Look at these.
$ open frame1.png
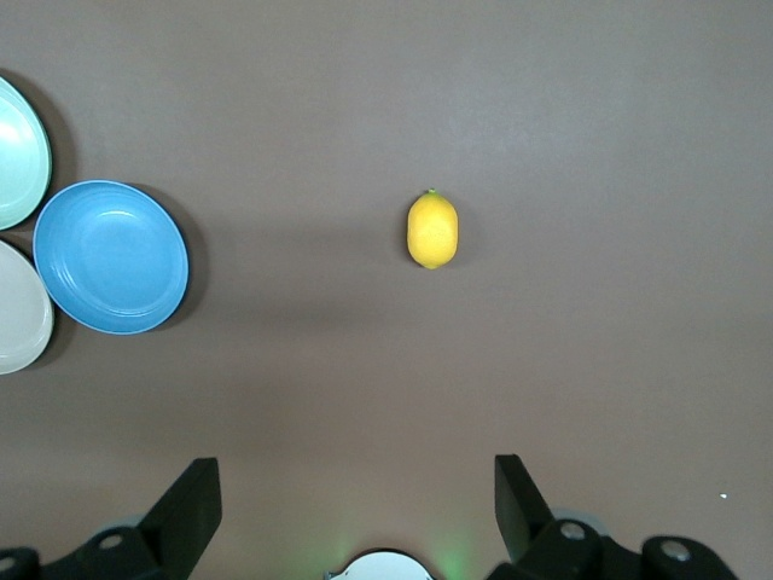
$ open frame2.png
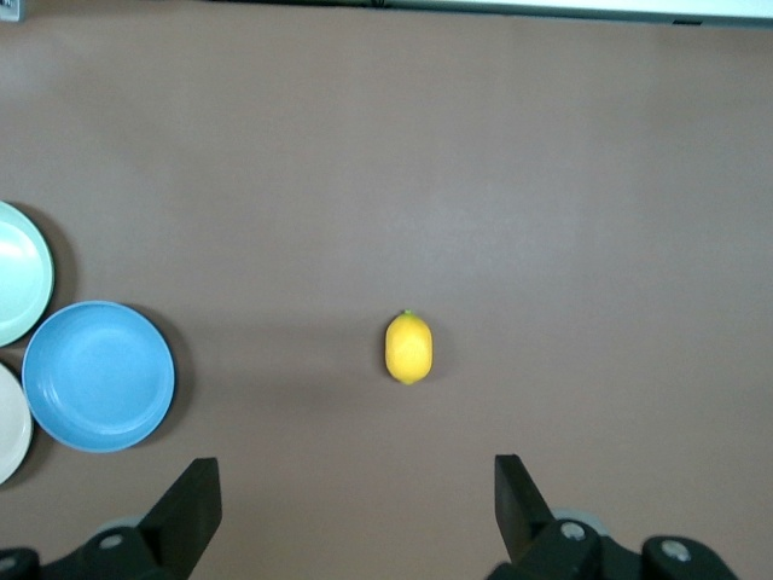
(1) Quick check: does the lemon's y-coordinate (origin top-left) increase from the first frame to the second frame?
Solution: yes
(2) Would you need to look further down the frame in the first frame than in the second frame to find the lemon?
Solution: no
